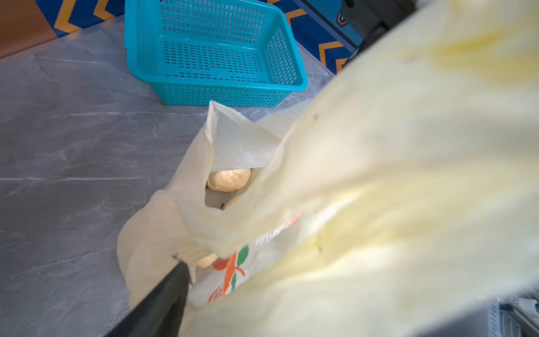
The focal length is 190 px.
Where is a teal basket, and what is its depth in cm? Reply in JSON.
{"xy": [217, 50], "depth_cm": 51.8}
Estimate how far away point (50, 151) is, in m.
0.319
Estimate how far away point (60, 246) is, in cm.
28.1
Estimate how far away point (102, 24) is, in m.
0.436
